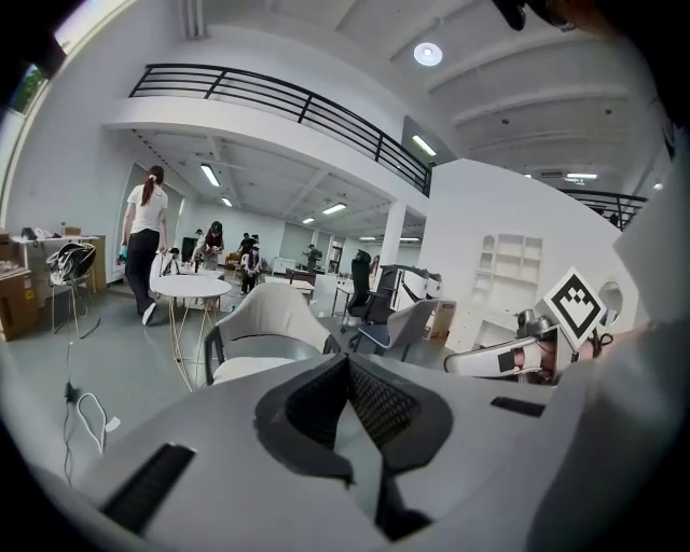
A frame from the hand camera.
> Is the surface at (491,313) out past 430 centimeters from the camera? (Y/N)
N
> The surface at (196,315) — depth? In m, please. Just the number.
1.546
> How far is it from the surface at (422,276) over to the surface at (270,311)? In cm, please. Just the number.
202.4
